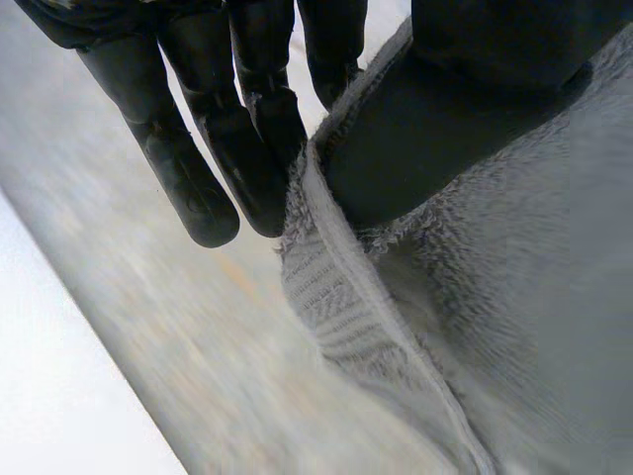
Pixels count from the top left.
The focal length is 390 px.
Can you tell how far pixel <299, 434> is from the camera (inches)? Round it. 19 inches
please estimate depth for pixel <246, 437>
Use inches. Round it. 20 inches
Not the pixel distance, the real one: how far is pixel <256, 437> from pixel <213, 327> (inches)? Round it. 6 inches
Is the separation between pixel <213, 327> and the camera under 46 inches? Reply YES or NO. YES
